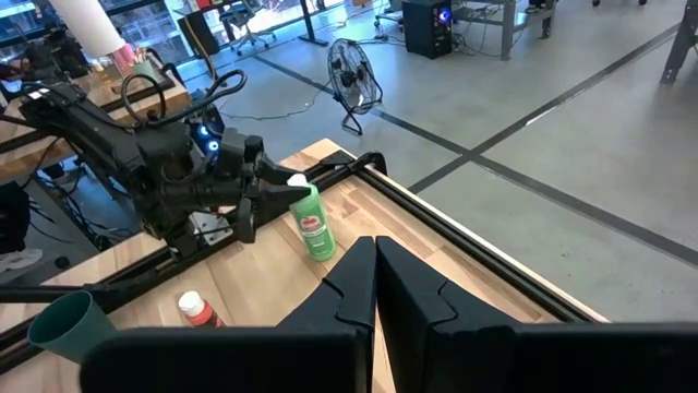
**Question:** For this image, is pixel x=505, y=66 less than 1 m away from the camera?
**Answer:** no

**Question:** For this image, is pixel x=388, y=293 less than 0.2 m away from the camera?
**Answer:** yes

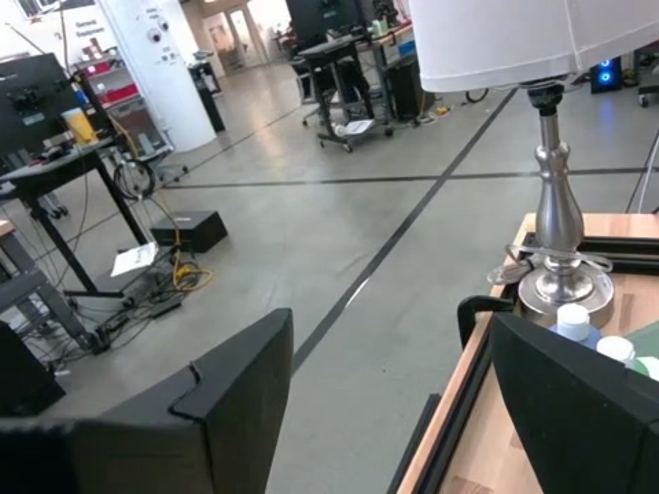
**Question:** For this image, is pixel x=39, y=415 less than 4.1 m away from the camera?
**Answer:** yes

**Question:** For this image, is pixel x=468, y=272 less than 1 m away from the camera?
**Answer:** no

